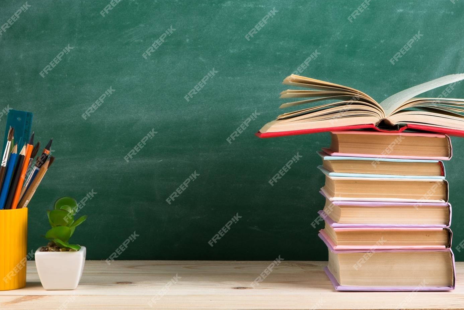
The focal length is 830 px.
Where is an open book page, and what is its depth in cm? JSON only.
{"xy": [419, 90], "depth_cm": 101.6}
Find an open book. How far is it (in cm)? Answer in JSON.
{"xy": [381, 112], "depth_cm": 99.6}
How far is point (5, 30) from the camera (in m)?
1.191
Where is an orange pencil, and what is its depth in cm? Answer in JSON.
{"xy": [22, 172], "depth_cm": 99.5}
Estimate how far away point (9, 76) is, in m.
1.190
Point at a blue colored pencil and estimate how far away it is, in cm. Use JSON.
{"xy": [7, 178], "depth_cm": 98.6}
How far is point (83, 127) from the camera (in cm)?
119.3
